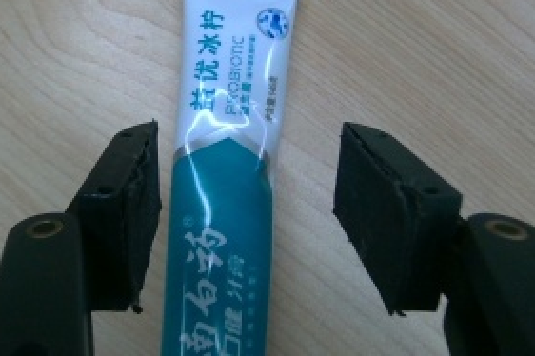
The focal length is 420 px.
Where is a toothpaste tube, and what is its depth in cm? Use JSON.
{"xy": [238, 4], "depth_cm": 14.9}
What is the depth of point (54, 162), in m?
0.15
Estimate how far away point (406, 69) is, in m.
0.16
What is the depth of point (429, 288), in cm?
7.1
